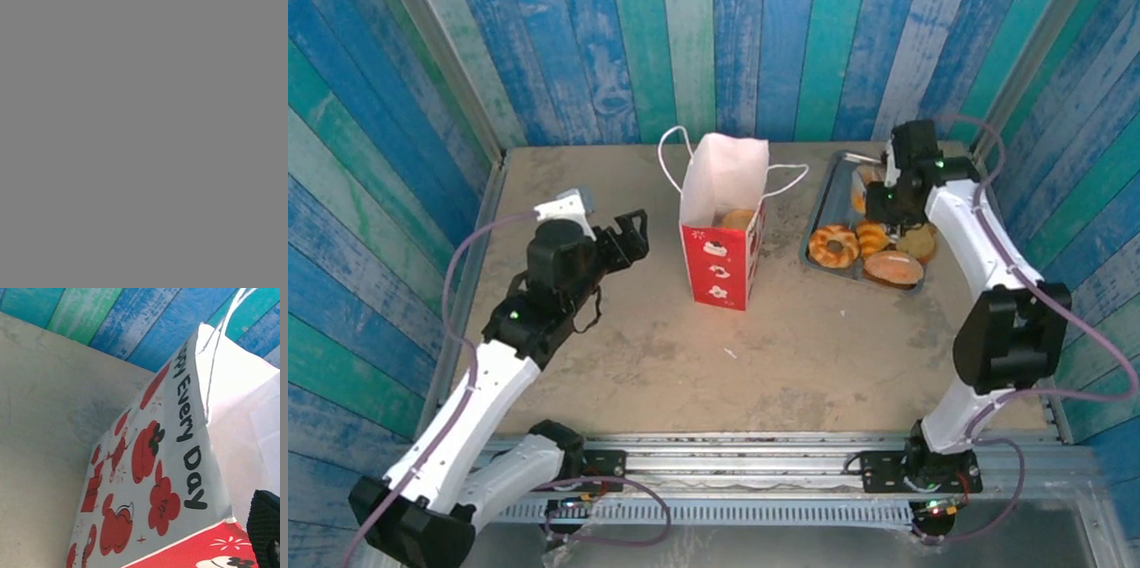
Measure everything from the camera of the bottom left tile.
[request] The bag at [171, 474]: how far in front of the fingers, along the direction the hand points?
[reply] Approx. 10.0 cm.
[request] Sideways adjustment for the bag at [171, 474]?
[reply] 4.2 cm to the right to line up with the bag at [171, 474].
